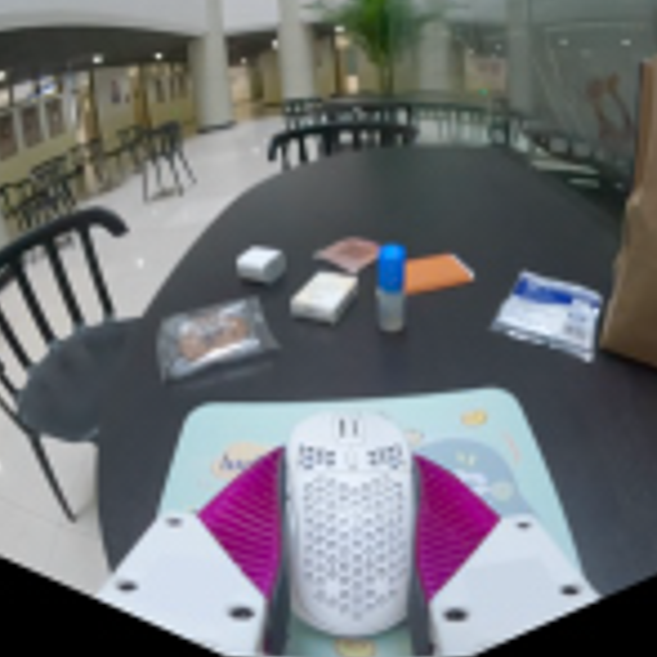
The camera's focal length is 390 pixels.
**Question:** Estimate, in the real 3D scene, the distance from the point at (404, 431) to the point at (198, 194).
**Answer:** The estimated distance from the point at (198, 194) to the point at (404, 431) is 415.9 centimeters.

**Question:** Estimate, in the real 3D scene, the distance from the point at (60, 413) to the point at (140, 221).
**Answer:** The estimated distance from the point at (140, 221) to the point at (60, 413) is 326.2 centimeters.

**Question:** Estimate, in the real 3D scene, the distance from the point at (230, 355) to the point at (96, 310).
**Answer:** The estimated distance from the point at (96, 310) to the point at (230, 355) is 232.3 centimeters.

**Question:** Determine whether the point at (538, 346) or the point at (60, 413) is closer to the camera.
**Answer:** Between the point at (60, 413) and the point at (538, 346), the nearer to the camera turns out to be the point at (538, 346).

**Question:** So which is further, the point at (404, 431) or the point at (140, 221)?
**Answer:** In this photo, of the point at (404, 431) and the point at (140, 221), the more distant one is the point at (140, 221).

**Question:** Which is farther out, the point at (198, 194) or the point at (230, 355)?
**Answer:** Of the point at (198, 194) and the point at (230, 355), the one with the larger depth is the point at (198, 194).

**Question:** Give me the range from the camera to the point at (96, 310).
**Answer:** The point at (96, 310) is at a depth of 220.5 centimeters.

